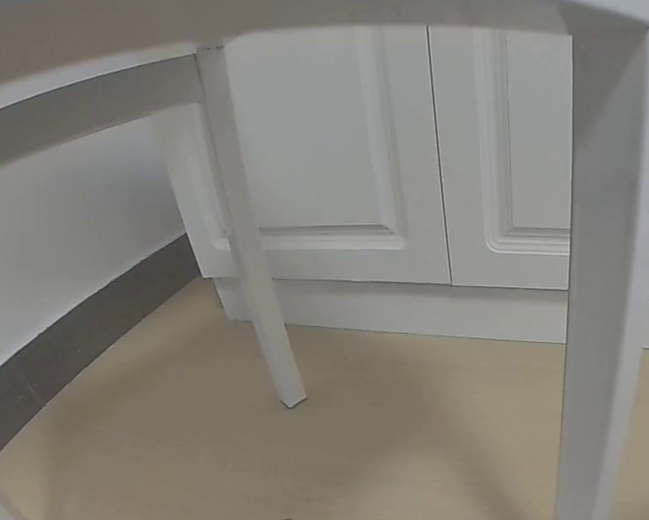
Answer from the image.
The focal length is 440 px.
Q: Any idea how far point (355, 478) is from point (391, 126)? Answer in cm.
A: 36.0 cm
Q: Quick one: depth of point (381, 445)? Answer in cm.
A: 42.3 cm
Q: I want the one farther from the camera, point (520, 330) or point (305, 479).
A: point (520, 330)
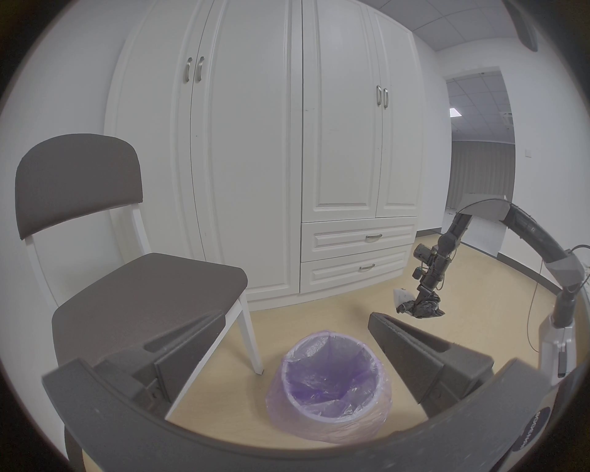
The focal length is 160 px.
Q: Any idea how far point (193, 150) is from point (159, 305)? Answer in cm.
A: 48.9 cm
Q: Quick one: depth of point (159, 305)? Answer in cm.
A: 20.2 cm
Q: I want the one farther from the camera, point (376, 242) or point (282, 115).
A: point (376, 242)
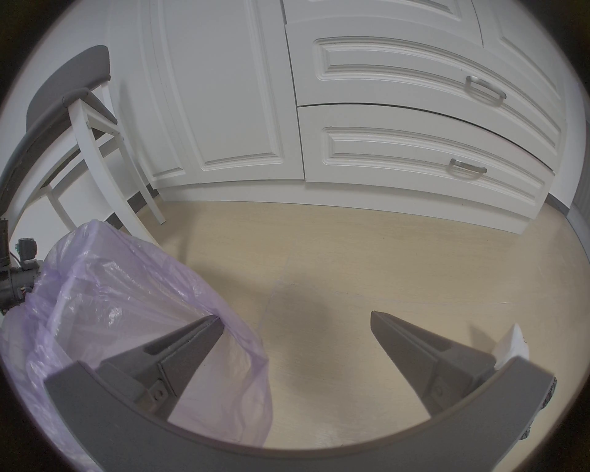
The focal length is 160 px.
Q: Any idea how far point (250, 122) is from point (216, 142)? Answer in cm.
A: 13.1 cm
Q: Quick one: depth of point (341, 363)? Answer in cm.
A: 18.5 cm
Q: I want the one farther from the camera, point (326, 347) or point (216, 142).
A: point (216, 142)
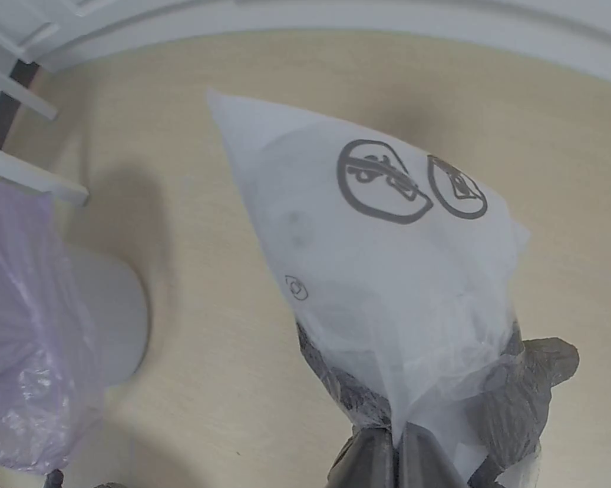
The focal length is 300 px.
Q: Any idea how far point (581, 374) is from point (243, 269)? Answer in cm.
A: 38.4 cm
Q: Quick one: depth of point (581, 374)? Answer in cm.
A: 20.4 cm
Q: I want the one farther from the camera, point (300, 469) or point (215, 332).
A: point (215, 332)
